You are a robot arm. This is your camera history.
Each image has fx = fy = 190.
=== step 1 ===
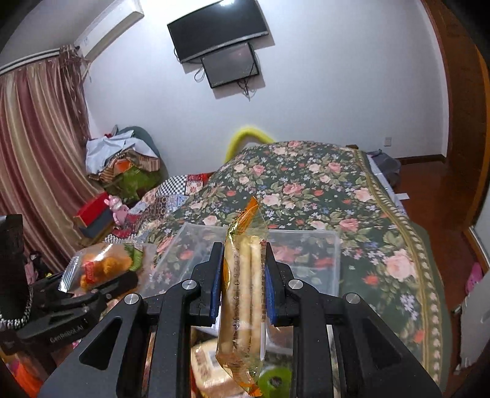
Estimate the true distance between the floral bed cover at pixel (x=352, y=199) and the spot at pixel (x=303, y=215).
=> 14.5 centimetres.
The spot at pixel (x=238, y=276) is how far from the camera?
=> 9.9 centimetres.
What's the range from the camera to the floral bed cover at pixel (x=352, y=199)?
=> 43.0 centimetres.
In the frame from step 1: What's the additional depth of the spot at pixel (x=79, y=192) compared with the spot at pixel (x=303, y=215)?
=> 86.8 centimetres.
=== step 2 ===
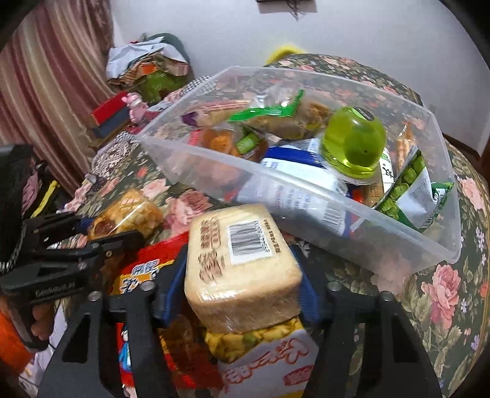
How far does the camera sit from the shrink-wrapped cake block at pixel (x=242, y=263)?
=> 8.7 centimetres.
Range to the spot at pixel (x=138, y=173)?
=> 23.7 centimetres.
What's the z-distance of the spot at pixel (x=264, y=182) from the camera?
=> 11.2 centimetres.
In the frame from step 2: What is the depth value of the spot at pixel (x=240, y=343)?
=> 8.1 centimetres.
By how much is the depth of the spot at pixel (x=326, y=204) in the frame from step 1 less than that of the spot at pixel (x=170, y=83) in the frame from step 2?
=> 82.5 centimetres.
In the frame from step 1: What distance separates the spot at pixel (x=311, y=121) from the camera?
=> 133.3 centimetres.
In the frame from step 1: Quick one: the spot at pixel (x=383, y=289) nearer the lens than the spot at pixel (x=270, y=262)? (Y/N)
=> N.
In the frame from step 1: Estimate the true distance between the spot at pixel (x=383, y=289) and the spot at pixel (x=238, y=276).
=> 22.7 centimetres.
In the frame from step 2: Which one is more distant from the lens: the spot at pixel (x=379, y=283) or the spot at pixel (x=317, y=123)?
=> The spot at pixel (x=317, y=123).
